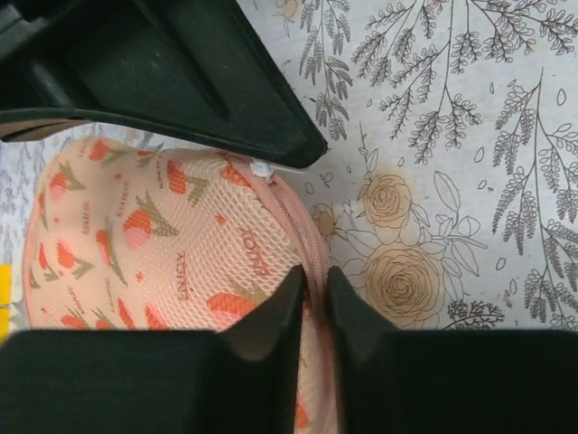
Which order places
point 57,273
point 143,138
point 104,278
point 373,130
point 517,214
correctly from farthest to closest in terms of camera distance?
1. point 143,138
2. point 57,273
3. point 104,278
4. point 373,130
5. point 517,214

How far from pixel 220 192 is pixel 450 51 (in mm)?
123

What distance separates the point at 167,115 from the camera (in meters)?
0.134

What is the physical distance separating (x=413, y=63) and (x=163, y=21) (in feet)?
0.389

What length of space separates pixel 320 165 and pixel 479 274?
10.2 centimetres

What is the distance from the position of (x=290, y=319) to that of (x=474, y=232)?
0.106 metres

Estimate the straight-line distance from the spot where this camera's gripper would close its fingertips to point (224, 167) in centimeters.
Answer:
5.5

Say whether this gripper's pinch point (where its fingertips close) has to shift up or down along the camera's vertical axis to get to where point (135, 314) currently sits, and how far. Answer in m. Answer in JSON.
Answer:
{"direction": "down", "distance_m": 0.031}

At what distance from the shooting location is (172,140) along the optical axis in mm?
308

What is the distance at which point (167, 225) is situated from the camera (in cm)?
18.9

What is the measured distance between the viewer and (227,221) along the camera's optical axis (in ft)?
0.526

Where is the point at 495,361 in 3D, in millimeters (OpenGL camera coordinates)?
(18, -12, -32)

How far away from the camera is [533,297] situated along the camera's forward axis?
0.145m

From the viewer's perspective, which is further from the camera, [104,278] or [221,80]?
[104,278]

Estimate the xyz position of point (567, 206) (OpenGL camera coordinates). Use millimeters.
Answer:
(108, 4, -140)

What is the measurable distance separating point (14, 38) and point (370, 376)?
0.432ft

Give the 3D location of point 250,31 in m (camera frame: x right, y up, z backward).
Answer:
(-0.012, 0.060, -0.127)

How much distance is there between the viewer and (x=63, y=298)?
27.5 cm

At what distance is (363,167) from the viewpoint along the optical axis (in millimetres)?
200

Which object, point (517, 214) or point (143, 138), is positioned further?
point (143, 138)

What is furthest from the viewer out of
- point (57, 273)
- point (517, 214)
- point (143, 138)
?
point (143, 138)

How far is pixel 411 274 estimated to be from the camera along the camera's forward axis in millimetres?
179

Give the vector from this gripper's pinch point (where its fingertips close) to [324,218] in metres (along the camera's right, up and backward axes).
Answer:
(0.009, 0.020, -0.065)

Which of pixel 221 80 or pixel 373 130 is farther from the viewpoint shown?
pixel 373 130

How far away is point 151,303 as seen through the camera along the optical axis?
20.2cm

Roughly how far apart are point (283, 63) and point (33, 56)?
5.81 inches

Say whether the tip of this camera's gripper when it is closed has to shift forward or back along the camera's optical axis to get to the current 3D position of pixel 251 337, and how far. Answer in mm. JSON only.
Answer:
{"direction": "back", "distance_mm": 69}
